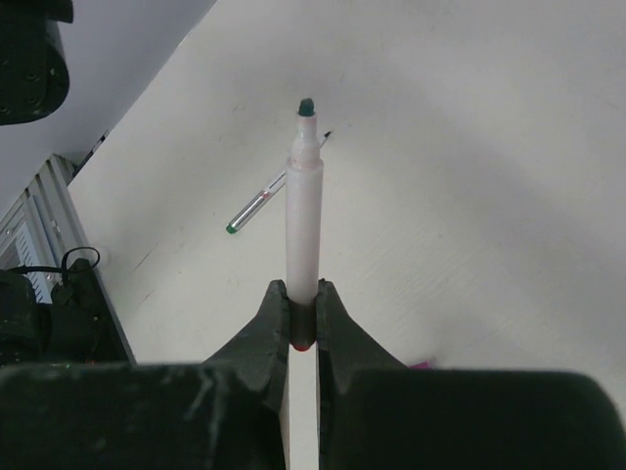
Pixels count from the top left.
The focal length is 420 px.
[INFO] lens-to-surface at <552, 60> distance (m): 0.312
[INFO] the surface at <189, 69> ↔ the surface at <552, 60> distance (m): 0.396
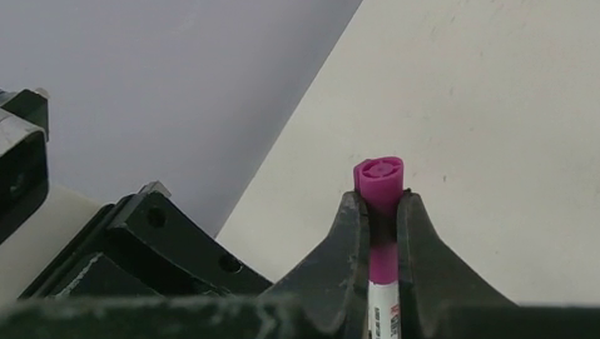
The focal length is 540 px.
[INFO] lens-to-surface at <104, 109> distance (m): 0.676
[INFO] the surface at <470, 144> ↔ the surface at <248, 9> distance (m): 0.395
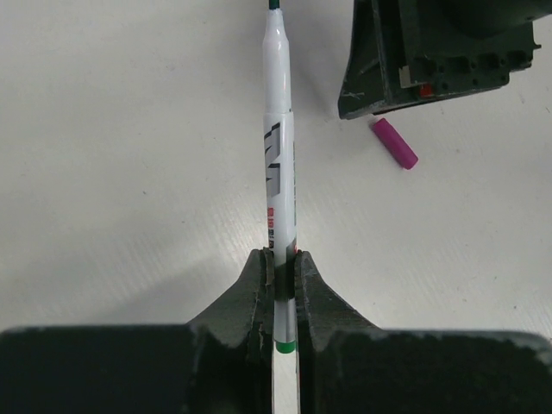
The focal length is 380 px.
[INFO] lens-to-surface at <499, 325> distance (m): 0.282
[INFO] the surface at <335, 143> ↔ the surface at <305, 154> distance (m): 0.024
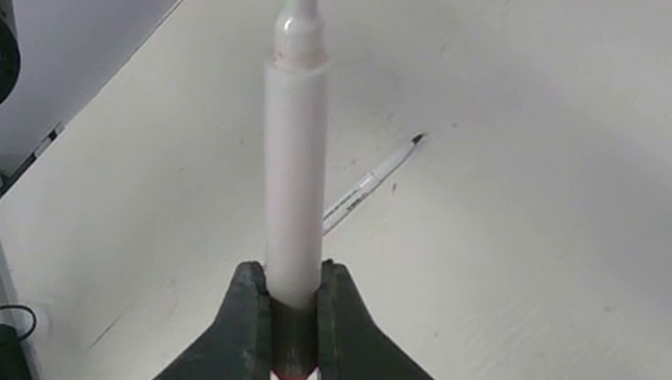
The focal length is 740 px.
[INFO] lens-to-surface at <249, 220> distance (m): 0.471
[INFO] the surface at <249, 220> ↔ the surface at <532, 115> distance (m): 0.186
